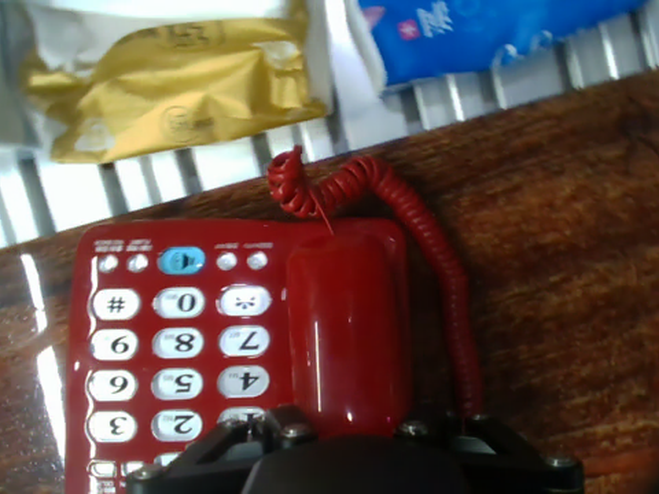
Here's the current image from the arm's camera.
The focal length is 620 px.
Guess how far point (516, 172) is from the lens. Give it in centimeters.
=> 31.2 centimeters.
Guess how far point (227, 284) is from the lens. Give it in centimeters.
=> 30.0 centimeters.
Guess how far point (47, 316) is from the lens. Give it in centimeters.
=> 34.0 centimeters.
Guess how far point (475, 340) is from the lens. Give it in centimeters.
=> 32.1 centimeters.
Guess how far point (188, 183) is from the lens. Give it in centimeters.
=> 33.0 centimeters.
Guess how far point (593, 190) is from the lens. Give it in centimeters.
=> 31.0 centimeters.
